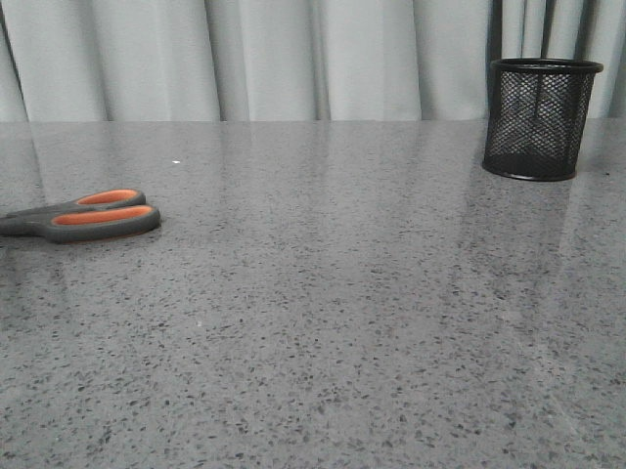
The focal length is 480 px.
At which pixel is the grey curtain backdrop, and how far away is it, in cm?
(167, 60), 63.9 cm
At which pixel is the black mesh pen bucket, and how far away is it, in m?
(538, 136), 0.411 m
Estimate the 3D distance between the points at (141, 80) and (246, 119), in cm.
16.0
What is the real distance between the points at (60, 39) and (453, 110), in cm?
54.8
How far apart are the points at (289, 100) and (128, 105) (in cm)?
24.1
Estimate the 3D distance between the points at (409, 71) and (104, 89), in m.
0.43
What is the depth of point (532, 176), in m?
0.42
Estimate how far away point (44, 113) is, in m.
0.67
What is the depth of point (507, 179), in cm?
43.2
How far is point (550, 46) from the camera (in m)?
0.67
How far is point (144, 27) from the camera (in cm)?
67.2
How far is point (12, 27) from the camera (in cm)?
63.2
